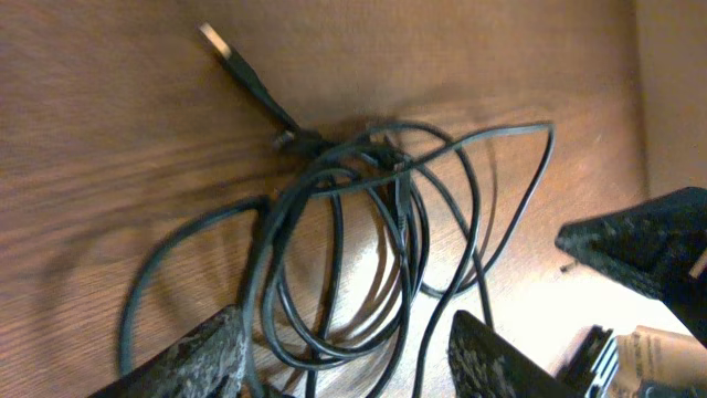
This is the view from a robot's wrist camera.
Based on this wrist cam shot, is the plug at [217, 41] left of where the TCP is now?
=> Yep.
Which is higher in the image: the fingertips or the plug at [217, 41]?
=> The plug at [217, 41].
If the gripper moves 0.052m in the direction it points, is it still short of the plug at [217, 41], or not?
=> Yep.
